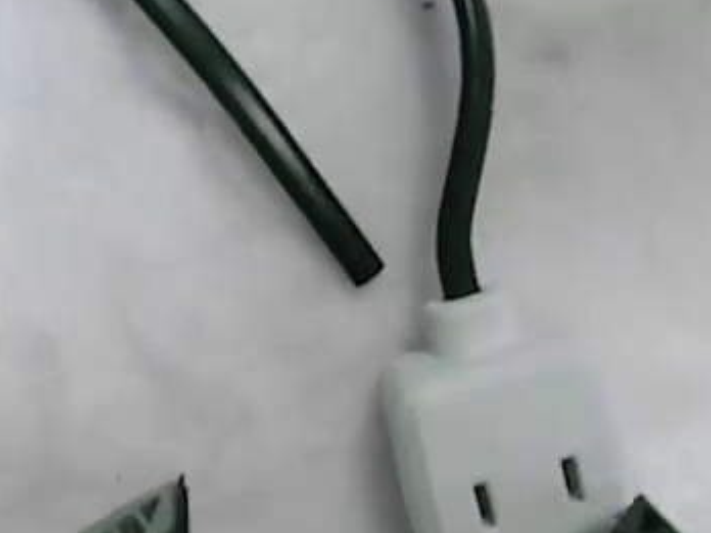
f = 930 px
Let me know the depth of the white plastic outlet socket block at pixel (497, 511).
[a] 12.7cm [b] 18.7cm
[a]
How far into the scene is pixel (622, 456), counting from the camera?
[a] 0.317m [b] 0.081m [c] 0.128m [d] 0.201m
[c]
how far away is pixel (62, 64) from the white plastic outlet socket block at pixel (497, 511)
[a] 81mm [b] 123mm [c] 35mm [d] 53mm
[a]
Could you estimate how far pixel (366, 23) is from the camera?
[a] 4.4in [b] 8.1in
[a]
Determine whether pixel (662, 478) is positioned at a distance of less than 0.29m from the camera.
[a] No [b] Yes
[b]
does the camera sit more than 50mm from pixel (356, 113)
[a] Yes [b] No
[a]
